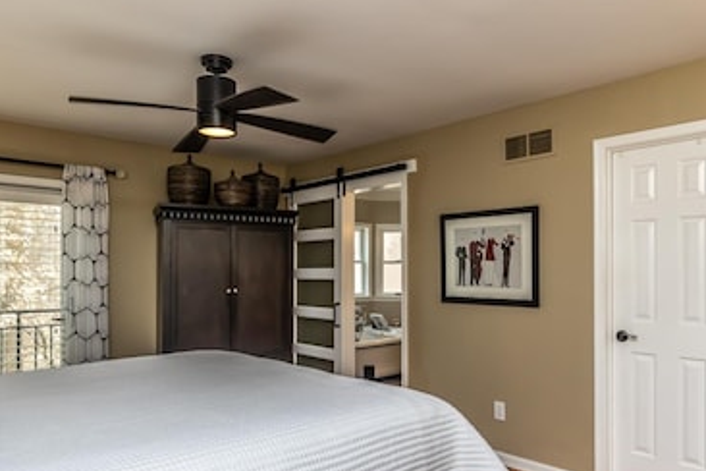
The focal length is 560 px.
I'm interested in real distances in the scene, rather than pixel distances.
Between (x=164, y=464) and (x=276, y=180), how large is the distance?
12.0ft

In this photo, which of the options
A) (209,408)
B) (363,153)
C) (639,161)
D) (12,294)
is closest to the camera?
(209,408)

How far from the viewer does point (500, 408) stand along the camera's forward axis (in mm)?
3632

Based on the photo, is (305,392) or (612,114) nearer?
(305,392)

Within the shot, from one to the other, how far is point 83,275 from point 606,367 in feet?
11.6

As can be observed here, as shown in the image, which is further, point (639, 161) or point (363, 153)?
point (363, 153)

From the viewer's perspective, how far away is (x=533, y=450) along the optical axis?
11.3ft

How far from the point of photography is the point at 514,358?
3586 mm

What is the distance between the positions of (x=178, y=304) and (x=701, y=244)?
11.4ft

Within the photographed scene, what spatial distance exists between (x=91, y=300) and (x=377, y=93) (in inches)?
96.9

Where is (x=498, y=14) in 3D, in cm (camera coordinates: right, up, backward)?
(61, 91, -244)

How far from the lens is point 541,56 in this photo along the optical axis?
9.49ft

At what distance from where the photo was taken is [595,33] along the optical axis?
2.61 meters

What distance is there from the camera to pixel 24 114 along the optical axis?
385 cm

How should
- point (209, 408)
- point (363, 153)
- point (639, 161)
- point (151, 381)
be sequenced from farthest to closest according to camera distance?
point (363, 153), point (639, 161), point (151, 381), point (209, 408)

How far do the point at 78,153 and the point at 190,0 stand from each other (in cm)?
241

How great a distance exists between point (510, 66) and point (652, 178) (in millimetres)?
1007

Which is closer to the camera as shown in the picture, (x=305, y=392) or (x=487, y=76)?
(x=305, y=392)

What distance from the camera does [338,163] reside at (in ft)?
16.5

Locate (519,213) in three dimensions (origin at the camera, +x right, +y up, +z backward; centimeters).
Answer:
(108, 13, -361)

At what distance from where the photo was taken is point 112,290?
171 inches

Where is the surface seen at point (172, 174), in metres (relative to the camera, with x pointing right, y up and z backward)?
(-1.39, 0.45, -4.46)

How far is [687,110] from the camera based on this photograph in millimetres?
2922
